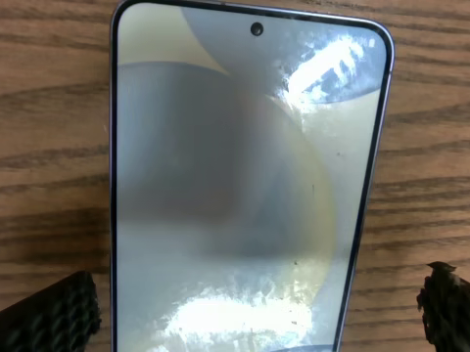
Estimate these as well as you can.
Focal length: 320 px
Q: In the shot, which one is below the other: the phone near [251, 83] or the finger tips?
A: the finger tips
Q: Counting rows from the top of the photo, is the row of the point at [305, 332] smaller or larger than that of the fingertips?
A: larger
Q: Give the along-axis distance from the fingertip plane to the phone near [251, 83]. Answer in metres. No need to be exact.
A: 0.02 metres
